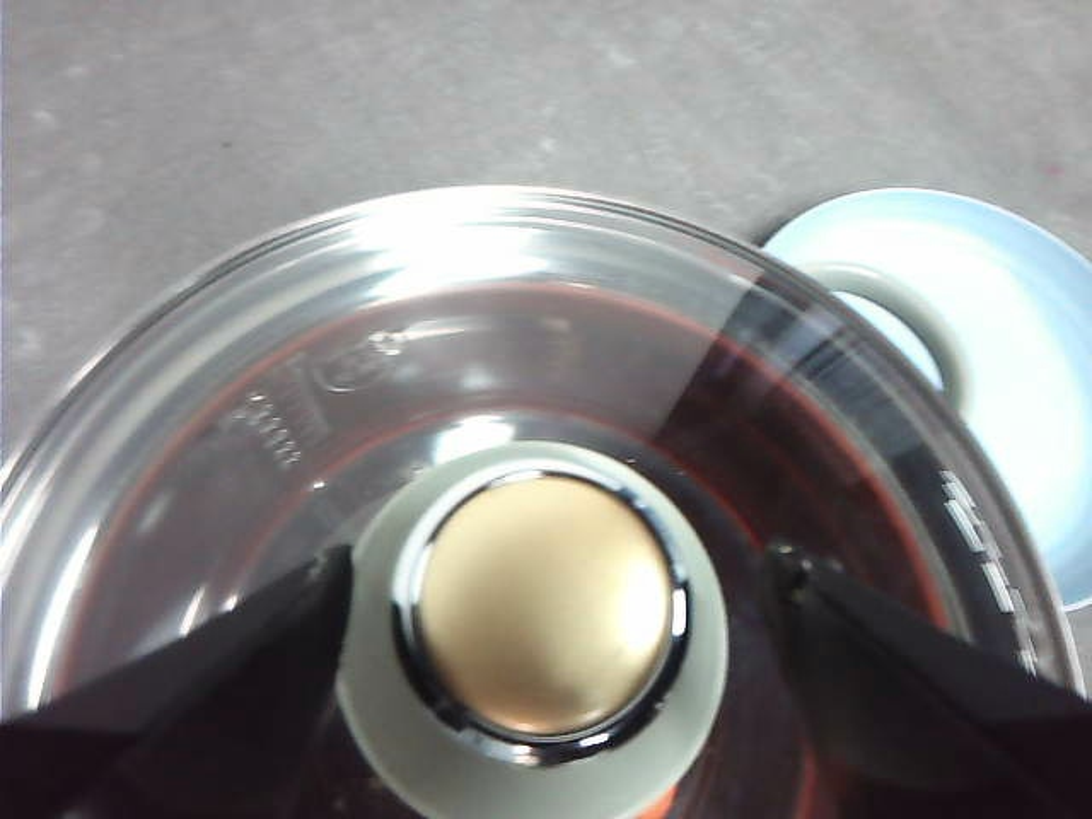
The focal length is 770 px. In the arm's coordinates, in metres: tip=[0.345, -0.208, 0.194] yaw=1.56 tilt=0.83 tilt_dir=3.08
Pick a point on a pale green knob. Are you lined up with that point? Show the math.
Pale green knob: pixel (543, 616)
Going straight down, the gripper lands at: (558, 567)
Offset right in the picture ≈ -0.003 m
Offset up in the picture ≈ -0.012 m
Picture right, in the arm's axes = (cos(yaw), sin(yaw)) = (cos(1.56), sin(1.56)) = (0.011, 1.000)
Picture up, in the arm's axes = (-sin(yaw), cos(yaw)) = (-1.000, 0.011)
Move = offset right * picture right + offset up * picture up = -0.003 * (0.011, 1.000) + (-0.012) * (-1.000, 0.011) = (0.012, -0.003) m
Goal = tip + move = (0.345, -0.208) + (0.012, -0.003) = (0.357, -0.211) m
Length of the move = sqrt(0.012^2 + (-0.003)^2) = 0.012 m
Lined up (within 0.02 m)? 0.012 < 0.02, so yes
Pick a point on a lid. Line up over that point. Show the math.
Lid: pixel (512, 326)
Going straight down, the gripper lands at: (558, 567)
Offset right in the picture ≈ -0.010 m
Offset up in the picture ≈ 0.086 m
Picture right, in the arm's axes = (cos(yaw), sin(yaw)) = (cos(1.56), sin(1.56)) = (0.011, 1.000)
Picture up, in the arm's axes = (-sin(yaw), cos(yaw)) = (-1.000, 0.011)
Move = offset right * picture right + offset up * picture up = -0.010 * (0.011, 1.000) + 0.086 * (-1.000, 0.011) = (-0.086, -0.009) m
Goal = tip + move = (0.345, -0.208) + (-0.086, -0.009) = (0.259, -0.217) m
Length of the move = sqrt((-0.086)^2 + (-0.009)^2) = 0.086 m
Lined up before moving (within 0.02 m)? 0.086 >= 0.02, so no
